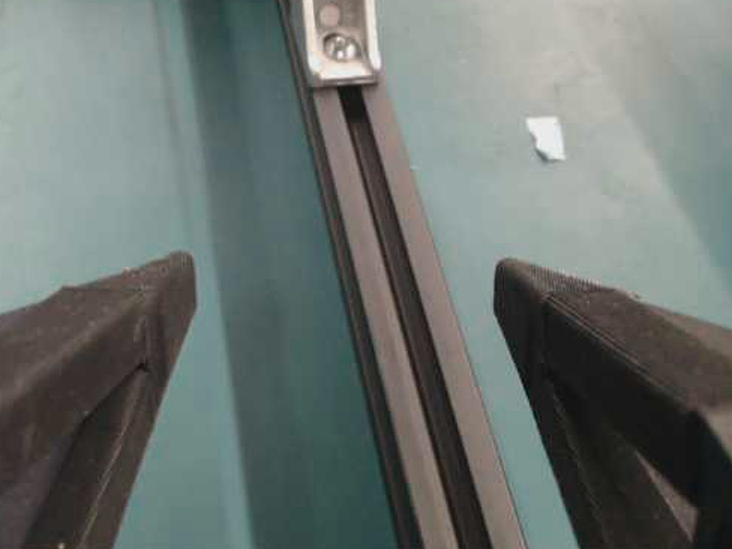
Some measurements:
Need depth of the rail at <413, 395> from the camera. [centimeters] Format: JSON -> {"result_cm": 19.1}
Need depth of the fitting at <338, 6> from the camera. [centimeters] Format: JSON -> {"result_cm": 25.0}
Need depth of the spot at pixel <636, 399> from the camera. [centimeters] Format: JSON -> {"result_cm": 11.1}
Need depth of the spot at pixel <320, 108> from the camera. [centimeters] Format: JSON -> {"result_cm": 23.8}
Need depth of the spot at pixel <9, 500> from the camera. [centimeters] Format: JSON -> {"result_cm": 9.4}
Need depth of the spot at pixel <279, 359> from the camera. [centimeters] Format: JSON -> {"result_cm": 23.5}
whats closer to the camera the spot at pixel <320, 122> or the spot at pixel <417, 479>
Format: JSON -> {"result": "spot at pixel <417, 479>"}
